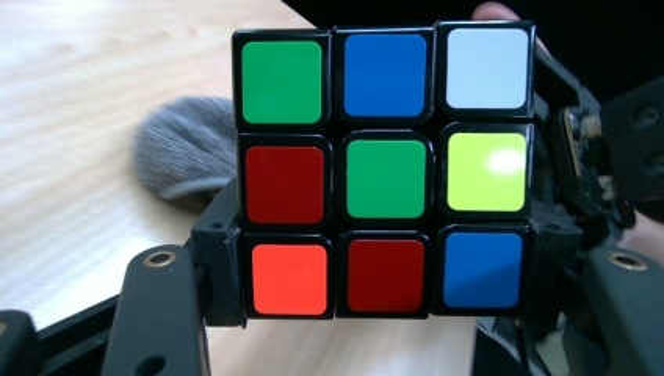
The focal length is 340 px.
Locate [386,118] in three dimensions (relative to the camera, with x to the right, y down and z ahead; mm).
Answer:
(11, -14, 69)

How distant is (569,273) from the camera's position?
0.066 metres

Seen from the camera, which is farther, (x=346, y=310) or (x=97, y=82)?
(x=97, y=82)

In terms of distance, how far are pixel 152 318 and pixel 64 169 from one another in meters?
0.170

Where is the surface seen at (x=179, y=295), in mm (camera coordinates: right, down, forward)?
(-27, 19, 60)

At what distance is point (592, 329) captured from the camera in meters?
0.061

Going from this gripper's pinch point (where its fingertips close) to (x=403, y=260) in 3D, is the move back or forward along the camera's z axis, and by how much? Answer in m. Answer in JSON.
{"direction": "back", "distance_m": 0.038}

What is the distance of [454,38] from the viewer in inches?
2.52

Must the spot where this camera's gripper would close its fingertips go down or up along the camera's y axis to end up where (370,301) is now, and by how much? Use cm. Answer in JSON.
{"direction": "down", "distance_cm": 2.4}

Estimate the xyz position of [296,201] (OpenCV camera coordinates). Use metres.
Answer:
(-0.008, 0.003, 0.074)

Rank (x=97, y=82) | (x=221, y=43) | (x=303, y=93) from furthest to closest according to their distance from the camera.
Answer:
(x=221, y=43) → (x=97, y=82) → (x=303, y=93)

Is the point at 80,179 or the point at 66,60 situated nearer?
the point at 80,179

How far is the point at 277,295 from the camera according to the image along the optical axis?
0.257ft

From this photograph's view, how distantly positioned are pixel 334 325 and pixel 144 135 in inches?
5.86

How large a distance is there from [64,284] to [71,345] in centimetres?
10.8

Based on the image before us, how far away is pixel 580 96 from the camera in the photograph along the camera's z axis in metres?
0.160

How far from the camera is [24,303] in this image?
0.445 ft

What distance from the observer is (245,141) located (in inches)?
2.83

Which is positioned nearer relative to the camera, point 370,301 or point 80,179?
point 370,301

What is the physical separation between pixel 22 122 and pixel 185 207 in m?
0.097

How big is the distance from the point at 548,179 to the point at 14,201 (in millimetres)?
245

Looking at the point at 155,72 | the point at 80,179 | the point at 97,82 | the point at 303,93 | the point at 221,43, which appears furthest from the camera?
the point at 221,43

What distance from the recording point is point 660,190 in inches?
5.23

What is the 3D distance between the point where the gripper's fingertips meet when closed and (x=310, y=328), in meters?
0.109

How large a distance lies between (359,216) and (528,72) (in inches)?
1.75

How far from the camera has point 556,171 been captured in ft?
0.493

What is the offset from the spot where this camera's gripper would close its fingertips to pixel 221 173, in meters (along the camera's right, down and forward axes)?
(-0.068, -0.010, 0.068)
